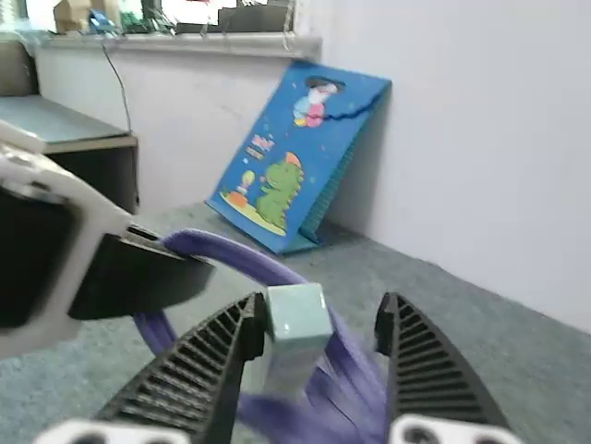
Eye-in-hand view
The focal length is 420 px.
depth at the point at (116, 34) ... 112.3 cm.
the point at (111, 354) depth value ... 34.8 cm.
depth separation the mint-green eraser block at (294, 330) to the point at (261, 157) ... 48.6 cm.
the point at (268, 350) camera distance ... 12.1 cm.
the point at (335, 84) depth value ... 56.7 cm.
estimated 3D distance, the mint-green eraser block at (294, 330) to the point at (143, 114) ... 110.7 cm.
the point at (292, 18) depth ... 65.5 cm.
